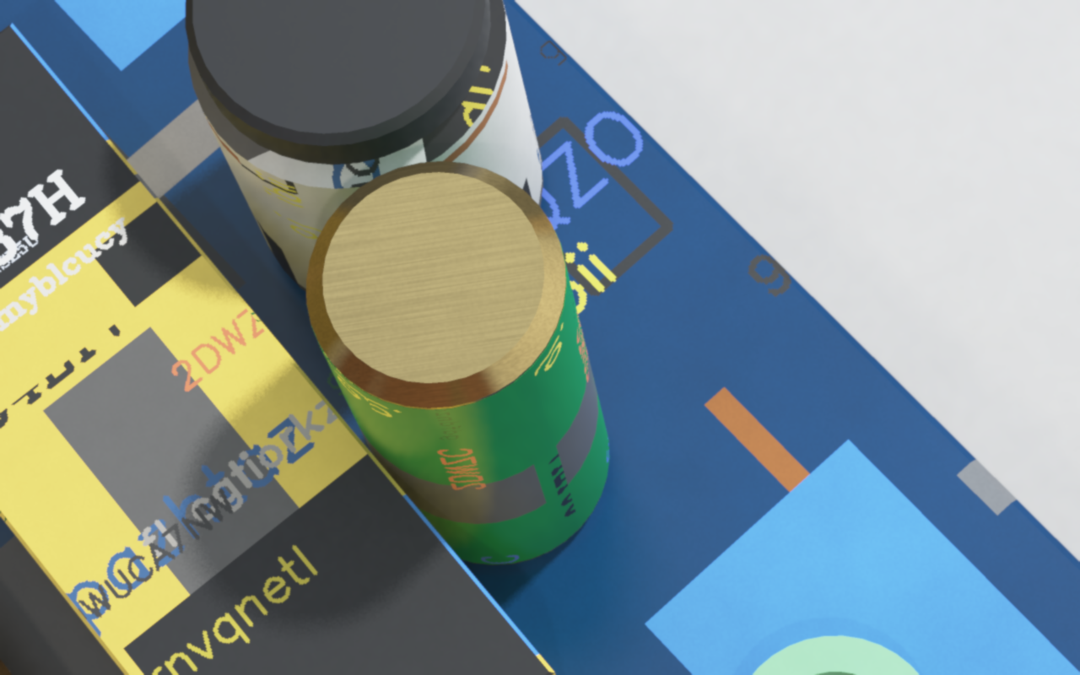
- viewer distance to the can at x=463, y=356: 66.8 centimetres
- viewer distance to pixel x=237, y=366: 73.4 centimetres
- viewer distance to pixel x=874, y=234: 168.5 centimetres
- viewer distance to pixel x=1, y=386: 73.7 centimetres
